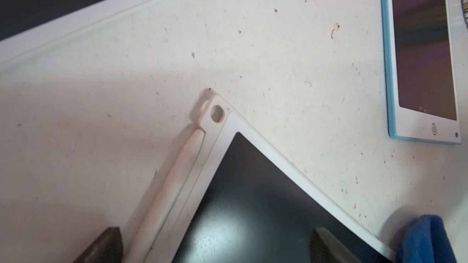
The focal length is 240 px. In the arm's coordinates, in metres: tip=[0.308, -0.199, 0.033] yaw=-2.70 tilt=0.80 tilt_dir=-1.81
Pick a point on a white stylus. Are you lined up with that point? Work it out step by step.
White stylus: pixel (167, 186)
Spot straight below the gripper: (189, 227)
Gap right in the picture: about -0.011 m
Gap up in the picture: about 0.019 m
Picture right, in the arm's axes = (cos(yaw), sin(yaw)) = (cos(-2.70), sin(-2.70)) = (-0.904, -0.427)
Picture up, in the arm's axes = (-sin(yaw), cos(yaw)) = (0.427, -0.904)
Move = gap right * picture right + gap up * picture up = -0.011 * (-0.904, -0.427) + 0.019 * (0.427, -0.904) = (0.018, -0.012) m
New position = tip + move = (0.308, -0.199) + (0.018, -0.012) = (0.326, -0.211) m
Length of the move = sqrt(0.018^2 + (-0.012)^2) = 0.022 m
Lined up (within 0.02 m)? 0.022 >= 0.02, so no
